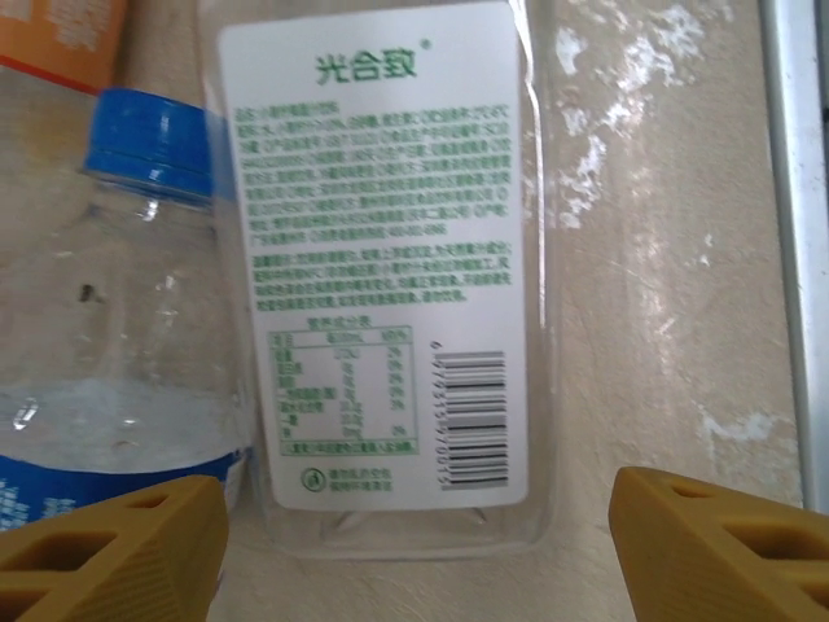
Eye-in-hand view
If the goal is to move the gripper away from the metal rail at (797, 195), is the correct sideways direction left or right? left
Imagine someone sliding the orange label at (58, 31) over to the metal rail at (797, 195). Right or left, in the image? right
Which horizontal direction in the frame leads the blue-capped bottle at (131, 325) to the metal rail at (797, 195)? right
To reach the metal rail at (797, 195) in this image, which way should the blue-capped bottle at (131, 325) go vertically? up
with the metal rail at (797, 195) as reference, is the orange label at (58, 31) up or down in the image up
